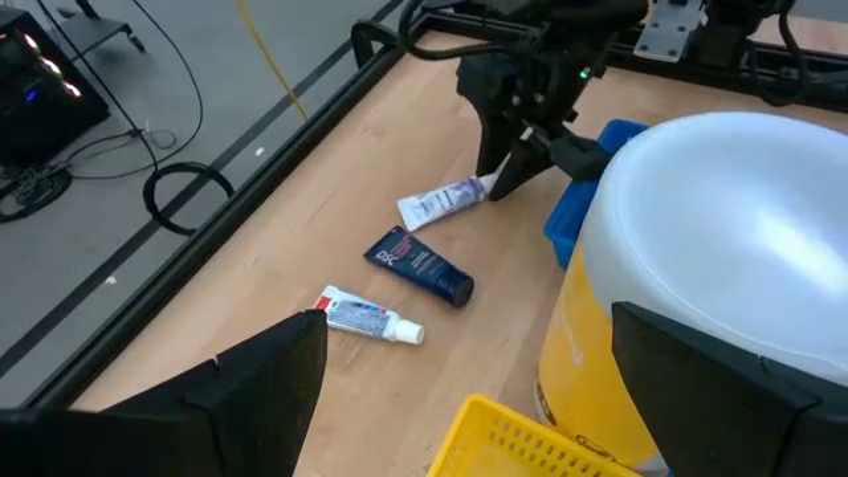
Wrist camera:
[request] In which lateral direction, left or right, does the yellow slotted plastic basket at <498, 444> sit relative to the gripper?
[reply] right
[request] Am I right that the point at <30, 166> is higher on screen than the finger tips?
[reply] yes
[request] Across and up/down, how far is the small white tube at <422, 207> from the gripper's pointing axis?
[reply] 1.6 cm to the left, 5.4 cm down
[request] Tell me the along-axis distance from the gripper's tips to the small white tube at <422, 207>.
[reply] 30.7 cm
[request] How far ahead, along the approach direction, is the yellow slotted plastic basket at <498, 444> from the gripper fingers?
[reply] 12.8 cm
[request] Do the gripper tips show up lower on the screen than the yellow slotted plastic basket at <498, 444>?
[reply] no
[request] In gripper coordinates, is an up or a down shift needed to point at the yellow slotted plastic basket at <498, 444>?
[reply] down
